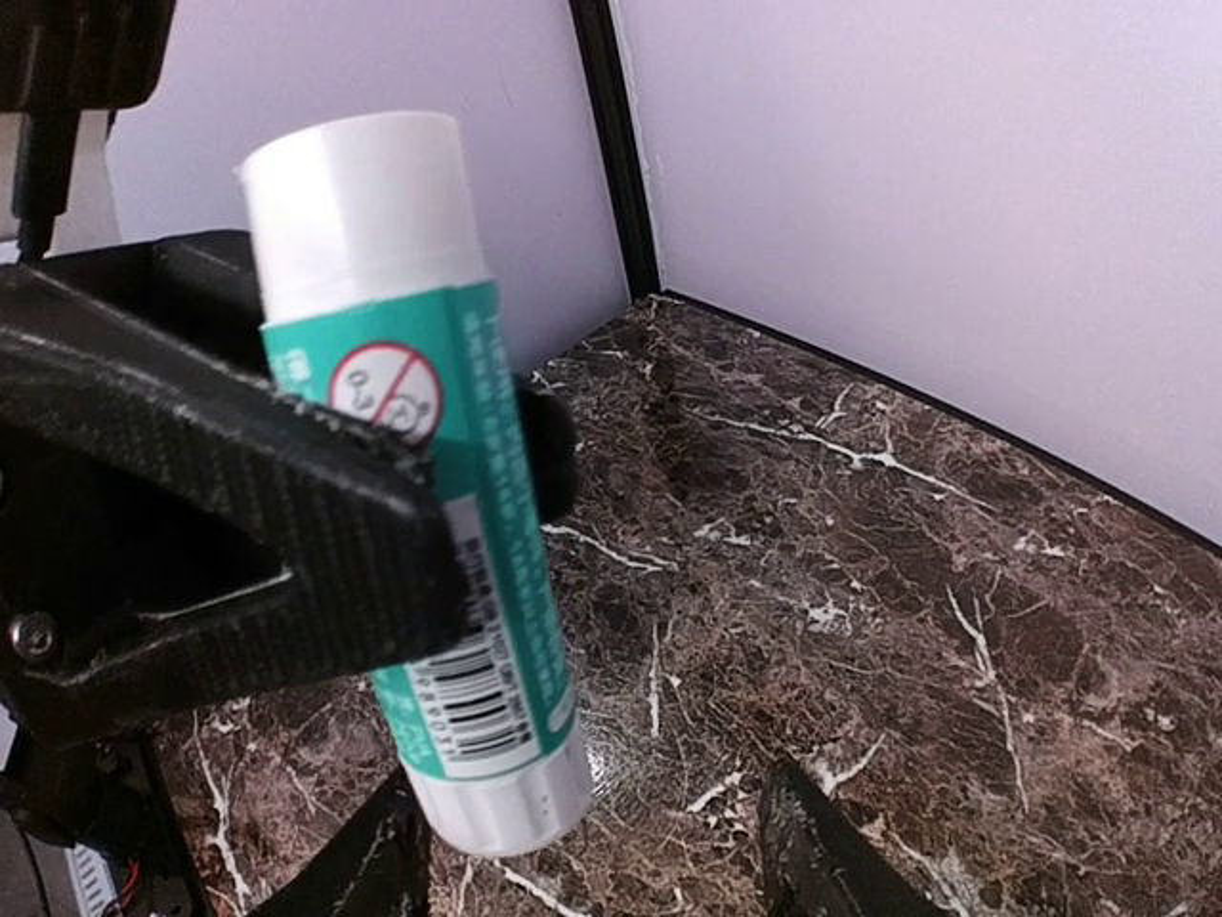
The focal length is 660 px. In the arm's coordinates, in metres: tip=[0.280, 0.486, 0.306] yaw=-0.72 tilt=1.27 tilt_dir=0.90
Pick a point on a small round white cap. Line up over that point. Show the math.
Small round white cap: at (358, 201)
Where the gripper would land: (595, 792)
Error right in the picture ≈ -0.005 m
Error up in the picture ≈ 0.017 m
Picture right, in the arm's axes = (cos(yaw), sin(yaw)) = (cos(-0.72), sin(-0.72)) = (0.752, -0.659)
Picture up, in the arm's axes = (-sin(yaw), cos(yaw)) = (0.659, 0.752)
Move = error right · picture right + error up · picture up = -0.005 · (0.752, -0.659) + 0.017 · (0.659, 0.752) = (0.007, 0.016) m
Target = tip + move = (0.280, 0.486) + (0.007, 0.016) = (0.287, 0.502) m
Distance to move = √(0.007² + 0.016²) = 0.017 m
Lined up before moving (within 0.02 m)? 0.017 < 0.02, so yes
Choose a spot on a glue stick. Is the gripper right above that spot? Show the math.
Glue stick: at (379, 291)
Where the gripper would land: (595, 792)
Error right in the picture ≈ -0.004 m
Error up in the picture ≈ 0.014 m
Picture right, in the arm's axes = (cos(yaw), sin(yaw)) = (cos(-0.72), sin(-0.72)) = (0.752, -0.659)
Picture up, in the arm's axes = (-sin(yaw), cos(yaw)) = (0.659, 0.752)
Move = error right · picture right + error up · picture up = -0.004 · (0.752, -0.659) + 0.014 · (0.659, 0.752) = (0.006, 0.013) m
Target = tip + move = (0.280, 0.486) + (0.006, 0.013) = (0.286, 0.499) m
Distance to move = √(0.006² + 0.013²) = 0.014 m
Lined up (within 0.02 m)? 0.014 < 0.02, so yes
